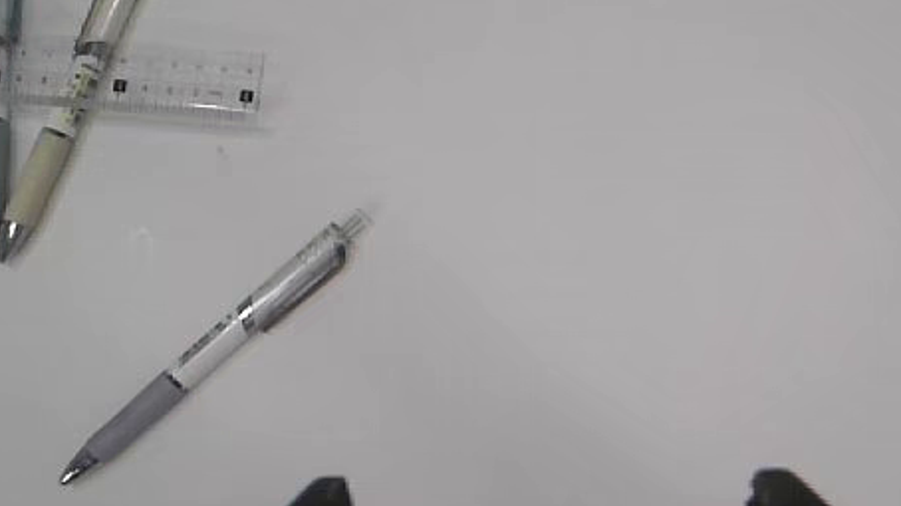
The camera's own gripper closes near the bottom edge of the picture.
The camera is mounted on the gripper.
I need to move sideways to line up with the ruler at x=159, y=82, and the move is 0.148m left.
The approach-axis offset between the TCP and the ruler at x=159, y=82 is 0.297m.
